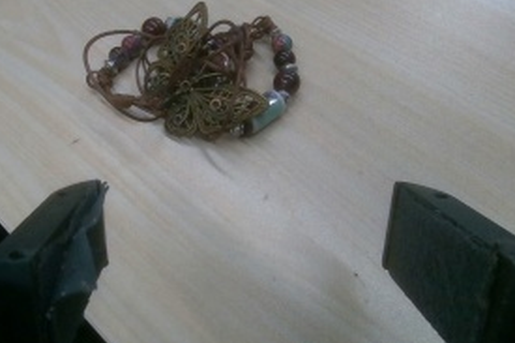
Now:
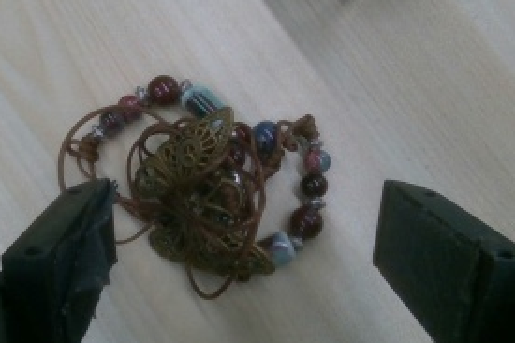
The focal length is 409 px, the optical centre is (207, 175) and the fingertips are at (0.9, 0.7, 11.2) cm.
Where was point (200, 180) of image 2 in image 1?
[193, 61]
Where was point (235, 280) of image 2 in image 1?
[241, 137]
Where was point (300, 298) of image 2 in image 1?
[305, 145]
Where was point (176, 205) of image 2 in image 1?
[179, 86]
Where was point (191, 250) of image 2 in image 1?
[200, 117]
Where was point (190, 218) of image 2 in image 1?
[192, 91]
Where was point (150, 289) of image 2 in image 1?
[173, 165]
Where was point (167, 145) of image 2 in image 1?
[163, 47]
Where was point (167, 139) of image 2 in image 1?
[162, 46]
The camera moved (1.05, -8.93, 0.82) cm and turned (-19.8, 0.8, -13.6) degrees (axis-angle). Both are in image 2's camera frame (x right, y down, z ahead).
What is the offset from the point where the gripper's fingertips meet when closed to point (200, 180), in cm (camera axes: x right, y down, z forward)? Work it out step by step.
Same point in image 1: (193, 61)
Lens distortion: small
Corrected for the turn = (193, 61) rotated by (19.8, -0.8, 13.6) degrees = (235, -115)
Parallax in y = -115 - 180 = -295 px
Pixels from centre = -115 - 175 = -290 px
Depth = (focal length * move down - pixels from centre * move ahead) / parallax = (409 * (-8.93) - (-290) * 0.82) / (-295) = (-3652.37 - (-237.8)) / (-295) = -3414.57 / (-295) = 11.6 cm
Right of the camera = (x - centre x) * depth / focal length = (200 - 207) * 11.6 / 409 = -0.2 cm
Down from the camera = (y - centre y) * depth / focal length = (180 - 175) * 11.6 / 409 = 0.1 cm
Offset = (right, down, depth) - fingertips = (-0.2, 0.1, 11.6) - (0.9, 0.7, 11.2) = (-1.1, -0.6, 0.4) cm
Between the fingers? maybe
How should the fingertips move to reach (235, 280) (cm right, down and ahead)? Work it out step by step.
Same point in image 1: (241, 137)
Lens distortion: small
Corrected for the turn = (241, 137) rotated by (19.8, -0.8, 13.6) degrees = (265, -5)
Parallax in y = -5 - 280 = -285 px
Pixels from centre = -5 - 175 = -180 px
Depth = (focal length * move down - pixels from centre * move ahead) / parallax = (409 * (-8.93) - (-180) * 0.82) / (-285) = (-3652.37 - (-147.6)) / (-285) = -3504.77 / (-285) = 12.3 cm
Right of the camera = (x - centre x) * depth / focal length = (235 - 207) * 12.3 / 409 = 0.8 cm
Down from the camera = (y - centre y) * depth / focal length = (280 - 175) * 12.3 / 409 = 3.2 cm
Offset = (right, down, depth) - fingertips = (0.8, 3.2, 12.3) - (0.9, 0.7, 11.2) = (-0.1, 2.5, 1.1) cm
Between the fingers? no
